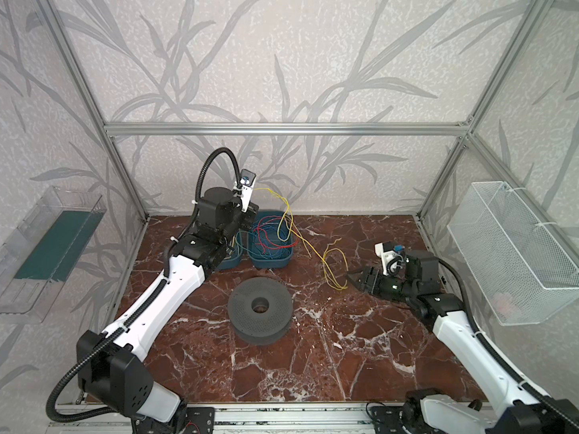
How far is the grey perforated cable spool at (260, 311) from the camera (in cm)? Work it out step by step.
Actual size ~ 19.1 cm
Opposite edges: (228, 311), (292, 311)
Size in pixels = 292 - 228 = 64 px
Focal length ~ 290 px
Distance from the camera = focal length * actual size / size in pixels = 290 * 19.1 / 64 = 86.5 cm
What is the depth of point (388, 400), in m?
0.802
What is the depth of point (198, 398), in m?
0.793
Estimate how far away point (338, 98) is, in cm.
91.6
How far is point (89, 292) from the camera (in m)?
0.925
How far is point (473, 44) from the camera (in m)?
0.802
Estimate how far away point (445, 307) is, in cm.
56.9
